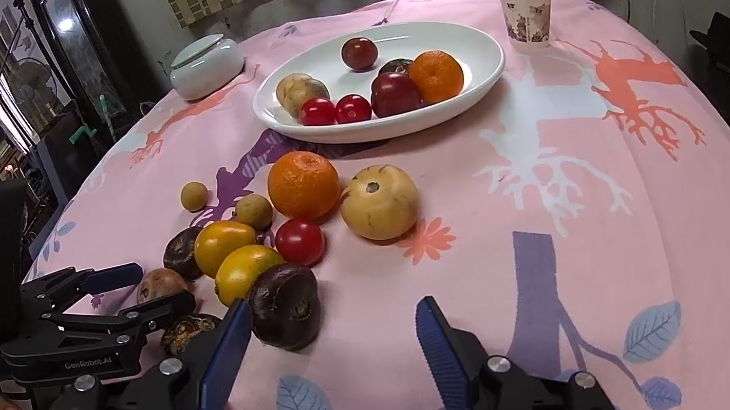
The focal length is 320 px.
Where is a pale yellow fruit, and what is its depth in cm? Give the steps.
Position in the image: (379, 202)
Edge pixels: (353, 231), (409, 176)
Apparent size = sqrt((409 - 353)^2 + (231 - 176)^2) = 78 px
Real size ≈ 4.4 cm
Depth = focal length * real size / apparent size = 320 * 4.4 / 78 = 18.1 cm
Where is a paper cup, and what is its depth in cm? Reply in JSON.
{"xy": [525, 11], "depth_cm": 24.1}
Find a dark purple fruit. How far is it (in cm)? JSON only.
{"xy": [286, 306], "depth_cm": 14.2}
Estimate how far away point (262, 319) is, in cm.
13.6
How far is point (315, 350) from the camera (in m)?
0.153
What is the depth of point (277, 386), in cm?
14.5
